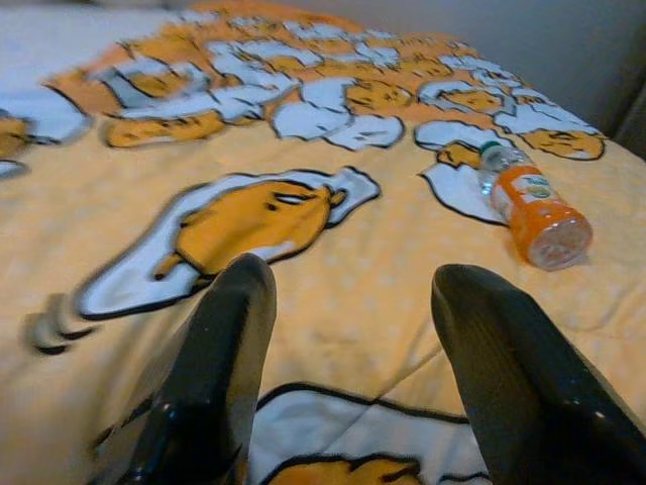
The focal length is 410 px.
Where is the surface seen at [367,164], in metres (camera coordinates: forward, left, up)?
(0.442, -0.048, 0.081)

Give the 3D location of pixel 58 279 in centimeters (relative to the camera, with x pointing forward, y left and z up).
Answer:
(27.4, 17.8, -2.7)

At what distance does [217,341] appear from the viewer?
6.4cm

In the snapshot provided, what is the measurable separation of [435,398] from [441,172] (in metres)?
0.256

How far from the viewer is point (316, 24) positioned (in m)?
1.122

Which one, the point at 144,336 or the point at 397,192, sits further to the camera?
the point at 397,192

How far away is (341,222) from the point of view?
0.356 metres

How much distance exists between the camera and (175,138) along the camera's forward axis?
456 millimetres

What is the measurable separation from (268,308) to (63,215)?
11.74 inches

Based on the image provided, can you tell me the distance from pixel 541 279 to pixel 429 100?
424 millimetres

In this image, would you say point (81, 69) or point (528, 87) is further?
point (528, 87)

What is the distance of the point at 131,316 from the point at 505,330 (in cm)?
24.9

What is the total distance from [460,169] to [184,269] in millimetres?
315

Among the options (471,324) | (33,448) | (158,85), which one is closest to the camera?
(471,324)

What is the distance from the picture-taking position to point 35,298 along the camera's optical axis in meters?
0.265

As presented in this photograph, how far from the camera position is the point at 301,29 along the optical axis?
1055 millimetres

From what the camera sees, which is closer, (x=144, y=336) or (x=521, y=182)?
(x=144, y=336)

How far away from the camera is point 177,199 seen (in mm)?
357

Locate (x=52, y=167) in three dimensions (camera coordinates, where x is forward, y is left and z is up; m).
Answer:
(0.376, 0.249, 0.067)

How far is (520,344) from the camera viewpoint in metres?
0.065

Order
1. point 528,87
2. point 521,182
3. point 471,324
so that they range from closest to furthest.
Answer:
point 471,324 → point 521,182 → point 528,87

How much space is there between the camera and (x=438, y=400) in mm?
266

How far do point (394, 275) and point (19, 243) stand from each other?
10.84 inches
